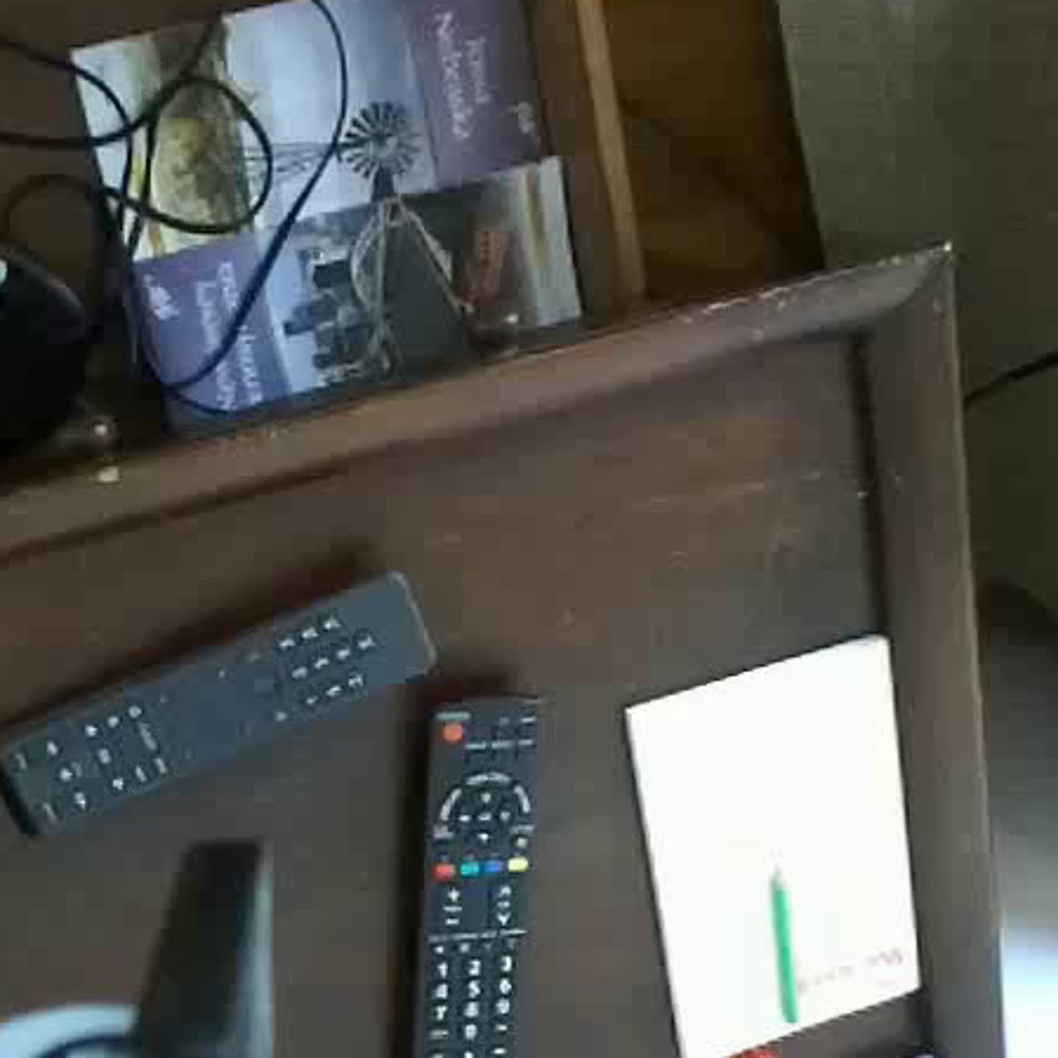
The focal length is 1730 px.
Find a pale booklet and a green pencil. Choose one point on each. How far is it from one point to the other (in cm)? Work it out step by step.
Pale booklet: at (769, 752), depth ~ 77.4 cm
Green pencil: at (778, 870), depth ~ 79.5 cm
Offset across the image ~ 5.6 cm
Depth offset = 79.5 - 77.4 = 2.1 cm
Straight-line distance = sqrt(offset across the image**2 + depth offset**2) = sqrt(5.6**2 + 2.1**2) = 6.0 cm
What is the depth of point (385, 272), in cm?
85.2
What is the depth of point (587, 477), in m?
0.71
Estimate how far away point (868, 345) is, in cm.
71.2
